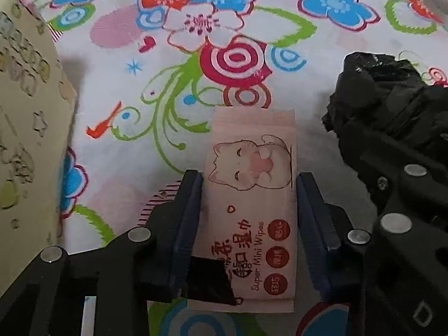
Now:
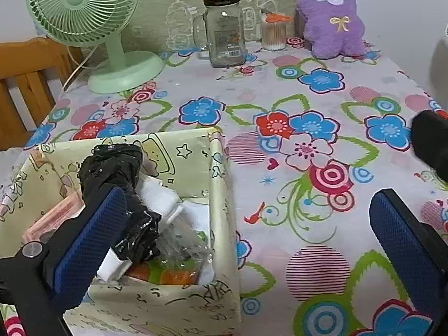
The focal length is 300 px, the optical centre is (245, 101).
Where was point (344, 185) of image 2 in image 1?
[255, 73]
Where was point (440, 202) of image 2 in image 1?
hidden
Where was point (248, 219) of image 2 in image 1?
[92, 131]
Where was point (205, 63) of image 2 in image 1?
out of view
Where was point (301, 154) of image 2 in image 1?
[194, 28]
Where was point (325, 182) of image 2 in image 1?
[224, 69]
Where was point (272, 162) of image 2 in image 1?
[148, 41]
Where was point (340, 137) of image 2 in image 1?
[258, 7]
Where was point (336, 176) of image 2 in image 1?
[244, 59]
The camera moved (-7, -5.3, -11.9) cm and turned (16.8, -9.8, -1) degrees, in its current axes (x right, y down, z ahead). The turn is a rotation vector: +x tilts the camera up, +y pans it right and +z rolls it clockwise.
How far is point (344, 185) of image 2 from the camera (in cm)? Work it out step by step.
Match in image 1: (255, 73)
Lens distortion: too large to triangulate
Depth ≈ 31.6 cm
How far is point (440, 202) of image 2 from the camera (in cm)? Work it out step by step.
Match in image 1: hidden, so can't triangulate
Depth ≈ 27.0 cm
